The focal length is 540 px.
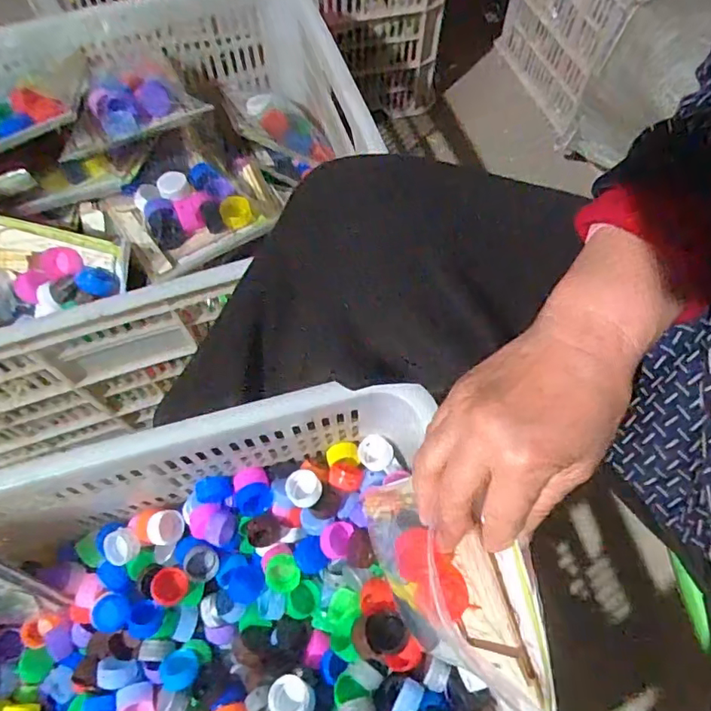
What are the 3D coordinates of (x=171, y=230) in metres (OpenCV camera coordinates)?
(-0.200, -0.136, 0.590)

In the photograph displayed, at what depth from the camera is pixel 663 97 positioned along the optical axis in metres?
0.68

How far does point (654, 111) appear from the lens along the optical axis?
27.12 inches

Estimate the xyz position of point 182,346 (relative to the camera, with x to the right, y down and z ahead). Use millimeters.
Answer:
(-179, -10, 561)

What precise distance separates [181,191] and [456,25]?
61.7 cm

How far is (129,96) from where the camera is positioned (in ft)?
1.87

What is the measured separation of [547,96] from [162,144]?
2.174ft

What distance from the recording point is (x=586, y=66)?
824 millimetres

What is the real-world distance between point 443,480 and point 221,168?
488mm

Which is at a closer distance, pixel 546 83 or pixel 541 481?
pixel 541 481

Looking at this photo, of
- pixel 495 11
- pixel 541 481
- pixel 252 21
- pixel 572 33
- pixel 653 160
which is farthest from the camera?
pixel 495 11

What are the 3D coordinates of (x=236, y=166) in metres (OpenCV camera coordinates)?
(-0.142, -0.225, 0.646)

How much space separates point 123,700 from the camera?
19.45 inches

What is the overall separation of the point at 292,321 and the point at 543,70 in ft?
2.44

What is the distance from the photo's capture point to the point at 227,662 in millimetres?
503

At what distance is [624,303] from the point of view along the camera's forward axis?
0.880 ft

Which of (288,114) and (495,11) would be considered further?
(495,11)

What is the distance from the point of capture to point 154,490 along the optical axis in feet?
1.63

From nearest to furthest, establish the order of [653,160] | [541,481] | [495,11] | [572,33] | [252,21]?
[541,481], [653,160], [252,21], [572,33], [495,11]

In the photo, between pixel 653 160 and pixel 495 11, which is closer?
pixel 653 160

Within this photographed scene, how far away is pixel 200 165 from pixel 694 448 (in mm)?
536

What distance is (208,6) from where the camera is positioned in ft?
2.21

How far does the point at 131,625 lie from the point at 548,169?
90.8 cm
